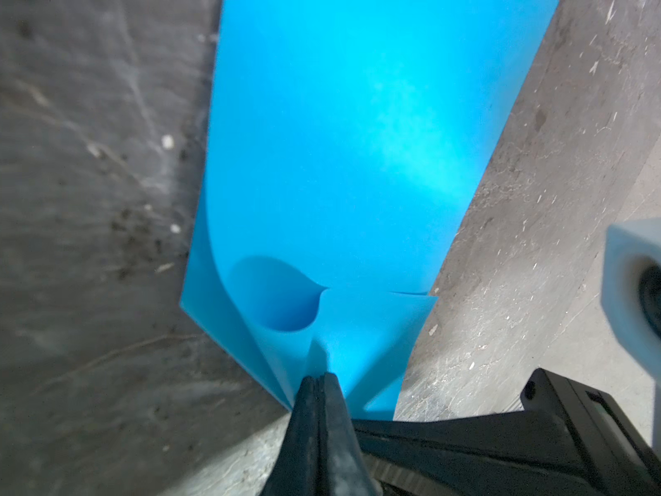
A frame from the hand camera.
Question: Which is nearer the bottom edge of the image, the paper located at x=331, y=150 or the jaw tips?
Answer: The jaw tips are closer to the bottom edge than the paper located at x=331, y=150.

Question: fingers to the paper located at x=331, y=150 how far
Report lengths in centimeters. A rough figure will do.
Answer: Right now, the paper located at x=331, y=150 is 8 centimeters from the gripper tips.

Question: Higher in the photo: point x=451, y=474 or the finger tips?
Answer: In the photo, the finger tips appear higher than point x=451, y=474.

